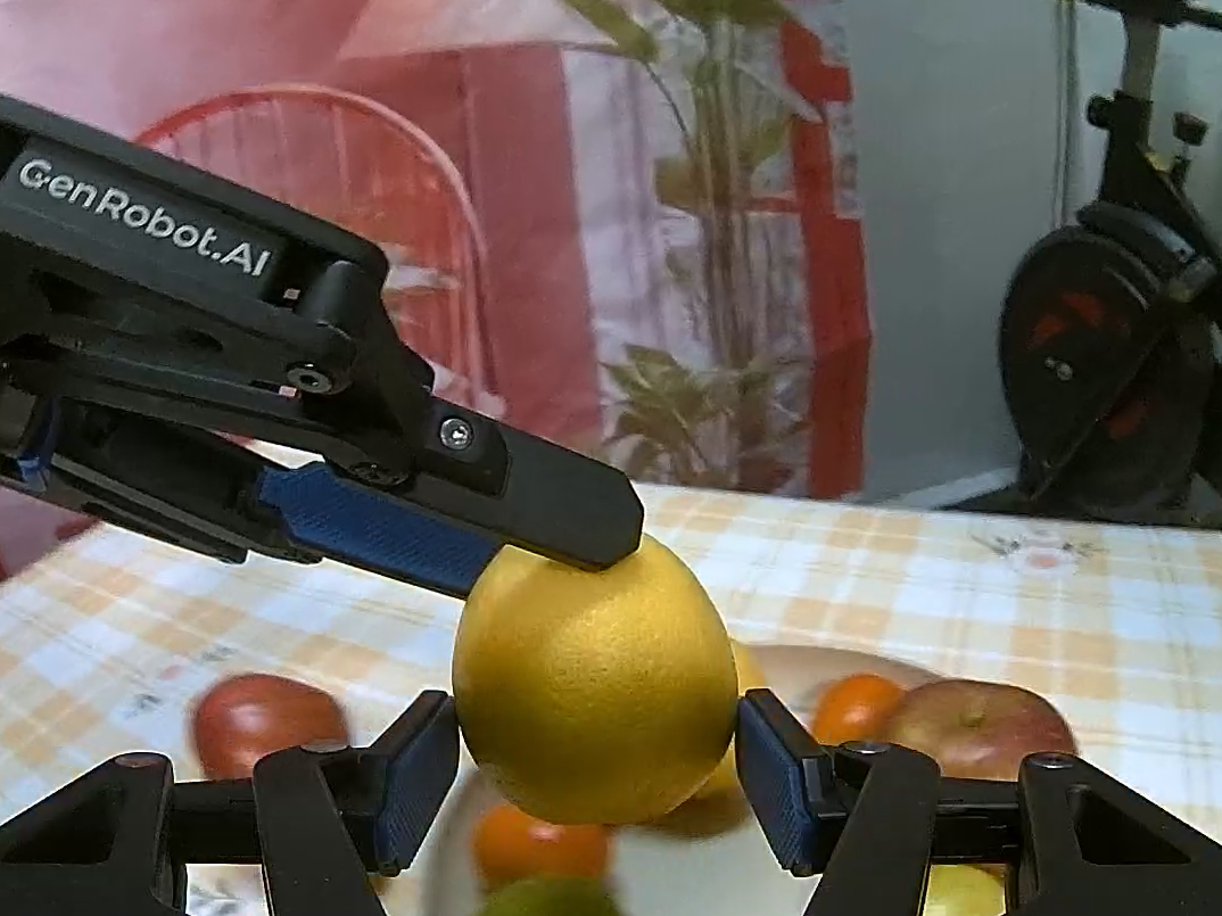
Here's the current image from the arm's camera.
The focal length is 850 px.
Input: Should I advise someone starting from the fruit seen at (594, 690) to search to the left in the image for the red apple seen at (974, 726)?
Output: no
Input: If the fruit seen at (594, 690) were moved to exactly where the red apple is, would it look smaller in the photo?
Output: yes
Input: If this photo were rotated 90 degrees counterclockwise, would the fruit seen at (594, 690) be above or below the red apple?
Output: below
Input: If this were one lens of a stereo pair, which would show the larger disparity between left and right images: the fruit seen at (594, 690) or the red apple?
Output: the fruit
